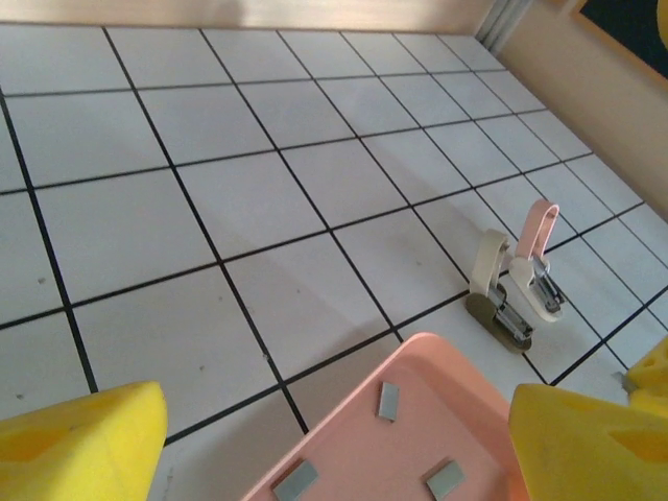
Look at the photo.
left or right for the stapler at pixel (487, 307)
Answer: right
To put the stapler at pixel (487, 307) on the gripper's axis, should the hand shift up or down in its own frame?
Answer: down
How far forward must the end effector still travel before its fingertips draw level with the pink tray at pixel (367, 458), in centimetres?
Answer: 10.4cm
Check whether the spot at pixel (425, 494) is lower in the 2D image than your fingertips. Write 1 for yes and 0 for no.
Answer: 1
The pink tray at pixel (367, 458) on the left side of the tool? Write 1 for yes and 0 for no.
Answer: 0
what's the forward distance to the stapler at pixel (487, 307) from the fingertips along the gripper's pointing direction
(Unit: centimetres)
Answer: 21.7cm
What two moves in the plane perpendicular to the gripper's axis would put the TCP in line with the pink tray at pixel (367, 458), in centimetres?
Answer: 2.0cm right and 15.7cm down
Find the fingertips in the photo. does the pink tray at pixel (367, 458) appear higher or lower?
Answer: lower
